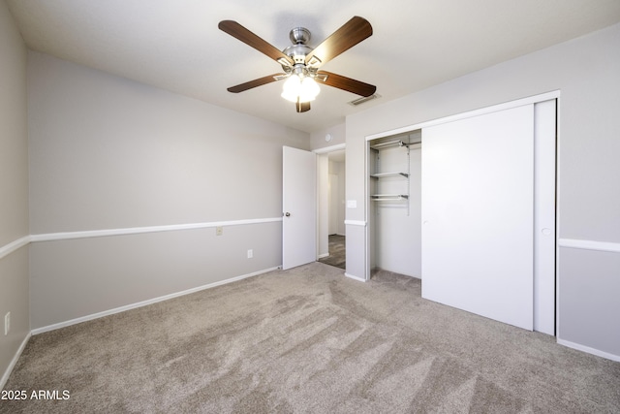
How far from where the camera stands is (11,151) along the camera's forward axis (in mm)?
1616

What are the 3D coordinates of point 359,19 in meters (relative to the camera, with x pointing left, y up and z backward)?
(-0.26, 0.97, -1.19)

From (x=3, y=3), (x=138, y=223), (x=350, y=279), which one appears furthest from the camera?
(x=350, y=279)

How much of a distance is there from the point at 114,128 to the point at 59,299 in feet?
5.58

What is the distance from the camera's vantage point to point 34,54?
1985mm

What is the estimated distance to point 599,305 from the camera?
68.4 inches

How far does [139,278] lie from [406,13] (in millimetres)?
3458

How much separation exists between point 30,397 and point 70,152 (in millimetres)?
1903

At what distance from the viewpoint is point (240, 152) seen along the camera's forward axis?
3.38 metres

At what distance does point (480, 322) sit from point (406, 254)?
140 centimetres

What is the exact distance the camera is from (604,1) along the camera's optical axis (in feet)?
4.87

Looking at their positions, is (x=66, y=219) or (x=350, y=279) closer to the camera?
(x=66, y=219)

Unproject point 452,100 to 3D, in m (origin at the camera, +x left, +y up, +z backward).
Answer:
(-1.54, 1.15, -2.46)

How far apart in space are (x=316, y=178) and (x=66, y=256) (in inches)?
132

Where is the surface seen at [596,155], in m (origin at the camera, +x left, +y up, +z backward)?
(-2.18, 0.39, -1.74)

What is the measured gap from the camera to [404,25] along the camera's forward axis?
1689 mm

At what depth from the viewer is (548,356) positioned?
1.73 m

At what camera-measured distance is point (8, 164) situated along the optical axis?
5.15 feet

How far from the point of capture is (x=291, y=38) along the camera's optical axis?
1725 millimetres

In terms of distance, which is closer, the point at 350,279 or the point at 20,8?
the point at 20,8

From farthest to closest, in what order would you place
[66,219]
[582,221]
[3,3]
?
[66,219] > [582,221] > [3,3]

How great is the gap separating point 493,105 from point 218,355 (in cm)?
329

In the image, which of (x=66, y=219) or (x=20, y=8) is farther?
(x=66, y=219)
